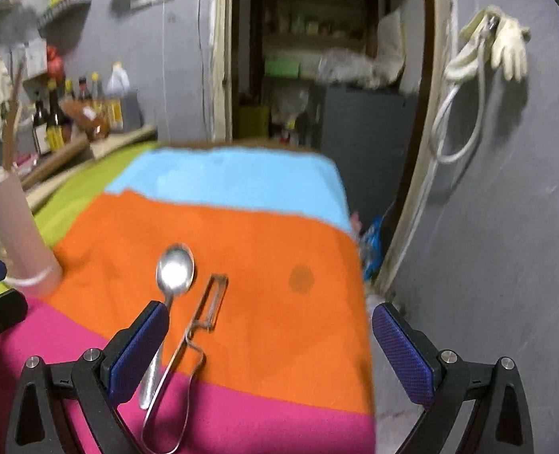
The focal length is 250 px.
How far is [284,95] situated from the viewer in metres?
1.732

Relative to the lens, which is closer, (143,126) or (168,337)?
(168,337)

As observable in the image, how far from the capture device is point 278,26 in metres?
1.422

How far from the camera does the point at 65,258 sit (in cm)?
20.1

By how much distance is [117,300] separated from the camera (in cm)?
17.1

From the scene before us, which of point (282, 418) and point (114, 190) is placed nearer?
point (282, 418)

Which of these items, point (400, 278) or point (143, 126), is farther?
point (400, 278)

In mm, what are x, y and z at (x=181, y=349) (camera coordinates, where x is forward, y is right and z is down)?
(144, -67, 85)

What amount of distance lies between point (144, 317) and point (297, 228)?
19.3 centimetres

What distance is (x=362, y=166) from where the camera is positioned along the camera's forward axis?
1.124m

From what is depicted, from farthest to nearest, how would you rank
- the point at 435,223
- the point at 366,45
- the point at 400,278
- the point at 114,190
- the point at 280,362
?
the point at 366,45 > the point at 400,278 > the point at 435,223 > the point at 114,190 > the point at 280,362

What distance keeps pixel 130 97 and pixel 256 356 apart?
80.9 centimetres

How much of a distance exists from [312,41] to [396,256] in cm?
168.0

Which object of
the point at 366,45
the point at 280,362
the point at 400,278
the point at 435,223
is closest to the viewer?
the point at 280,362

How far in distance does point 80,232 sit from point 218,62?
636 mm

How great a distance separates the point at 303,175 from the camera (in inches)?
14.00

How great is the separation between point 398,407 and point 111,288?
0.974m

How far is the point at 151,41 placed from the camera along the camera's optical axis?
53.9cm

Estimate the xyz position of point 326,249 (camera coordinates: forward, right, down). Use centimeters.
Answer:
(23.9, 4.6, 2.2)

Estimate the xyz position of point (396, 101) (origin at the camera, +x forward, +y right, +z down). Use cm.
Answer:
(93.7, 54.6, -57.9)

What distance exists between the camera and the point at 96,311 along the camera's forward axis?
0.158 m

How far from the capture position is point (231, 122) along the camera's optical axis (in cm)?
75.6

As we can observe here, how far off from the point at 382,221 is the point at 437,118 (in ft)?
2.250
